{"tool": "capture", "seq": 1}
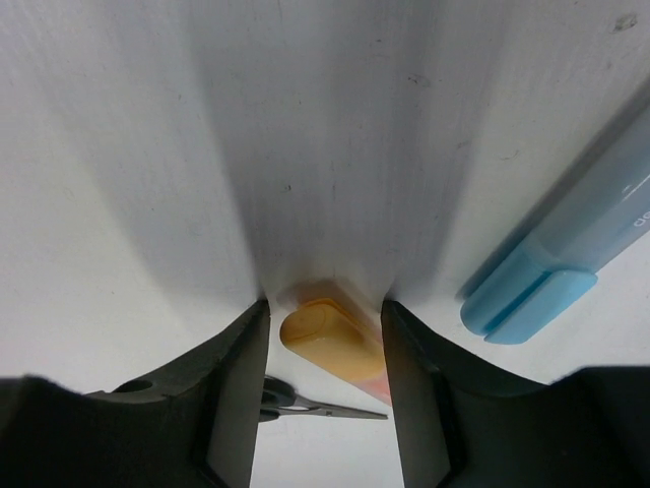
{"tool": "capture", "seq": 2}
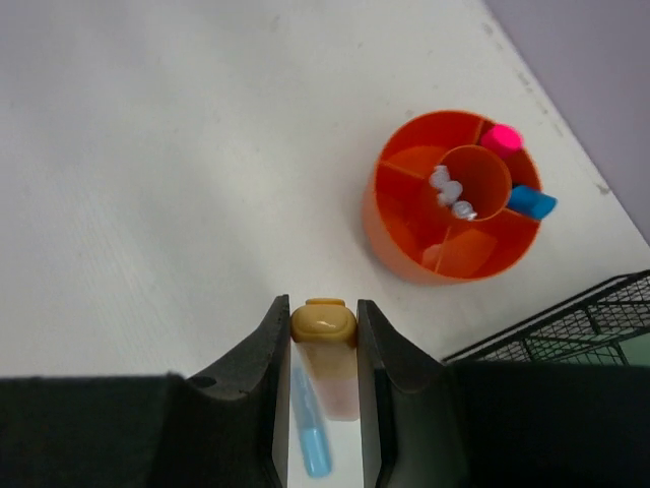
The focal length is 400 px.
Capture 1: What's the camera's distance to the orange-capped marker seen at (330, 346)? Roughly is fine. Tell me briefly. Around 13 centimetres.
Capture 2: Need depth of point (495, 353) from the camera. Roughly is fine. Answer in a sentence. The depth is 40 centimetres.
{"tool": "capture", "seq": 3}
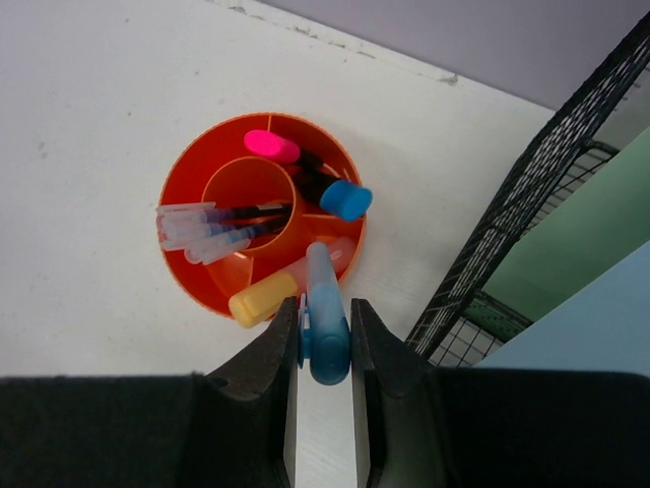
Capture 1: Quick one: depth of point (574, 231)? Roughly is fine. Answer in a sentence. It's about 11 centimetres away.
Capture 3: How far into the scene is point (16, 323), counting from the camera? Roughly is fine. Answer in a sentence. It's roughly 38 centimetres from the lens.
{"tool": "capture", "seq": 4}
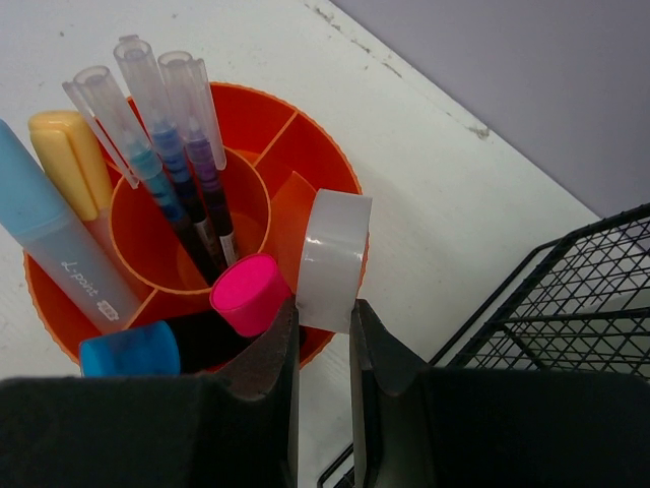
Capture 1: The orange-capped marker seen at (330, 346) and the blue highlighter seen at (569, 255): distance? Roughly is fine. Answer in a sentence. I'd say 8 centimetres.
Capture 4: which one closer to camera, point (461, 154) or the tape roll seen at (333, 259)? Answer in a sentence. The tape roll seen at (333, 259) is the nearer one.
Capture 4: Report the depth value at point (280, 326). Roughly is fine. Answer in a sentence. I'd say 11 centimetres.
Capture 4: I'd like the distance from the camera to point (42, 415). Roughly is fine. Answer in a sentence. It's about 3 centimetres away.
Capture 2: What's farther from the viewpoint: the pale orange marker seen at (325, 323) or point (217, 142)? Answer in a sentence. That's point (217, 142).
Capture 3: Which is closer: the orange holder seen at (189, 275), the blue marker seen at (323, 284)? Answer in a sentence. The blue marker is closest.
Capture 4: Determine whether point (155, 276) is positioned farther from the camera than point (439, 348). No
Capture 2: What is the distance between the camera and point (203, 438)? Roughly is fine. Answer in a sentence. Point (203, 438) sits about 5 centimetres away.
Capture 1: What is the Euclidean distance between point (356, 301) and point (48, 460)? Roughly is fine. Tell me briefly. About 12 centimetres apart.
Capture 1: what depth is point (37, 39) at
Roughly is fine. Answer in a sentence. It's about 8 centimetres away.
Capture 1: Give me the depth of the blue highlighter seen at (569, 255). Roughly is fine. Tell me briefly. 11 centimetres, roughly.
